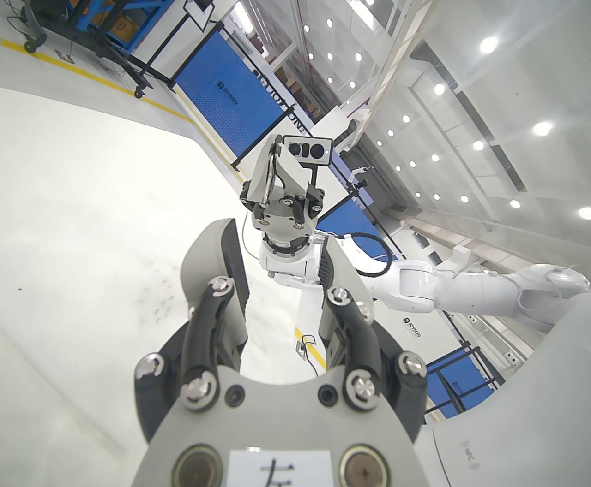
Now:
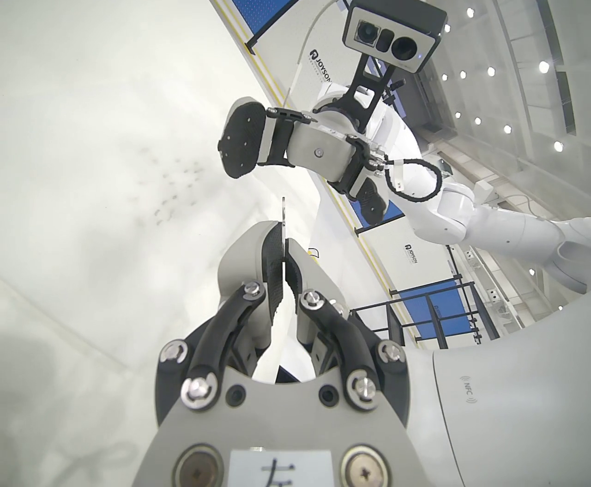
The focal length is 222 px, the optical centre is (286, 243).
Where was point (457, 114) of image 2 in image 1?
[417, 194]
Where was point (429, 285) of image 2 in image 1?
[440, 359]
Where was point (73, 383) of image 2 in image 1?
[80, 460]
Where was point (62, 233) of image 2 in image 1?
[84, 332]
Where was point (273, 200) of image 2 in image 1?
[256, 291]
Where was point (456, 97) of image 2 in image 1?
[412, 181]
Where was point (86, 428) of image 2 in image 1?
out of view
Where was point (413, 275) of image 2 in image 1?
[422, 350]
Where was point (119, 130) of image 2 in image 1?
[132, 251]
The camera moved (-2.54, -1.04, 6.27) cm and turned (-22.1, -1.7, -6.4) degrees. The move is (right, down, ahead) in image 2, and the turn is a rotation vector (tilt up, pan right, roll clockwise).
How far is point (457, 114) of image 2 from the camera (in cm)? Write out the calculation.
Match in image 1: (417, 194)
Lens distortion: too large to triangulate
Depth ≈ 527.6 cm
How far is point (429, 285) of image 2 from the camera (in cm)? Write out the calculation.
Match in image 1: (440, 359)
Lens distortion: too large to triangulate
Depth ≈ 367.9 cm
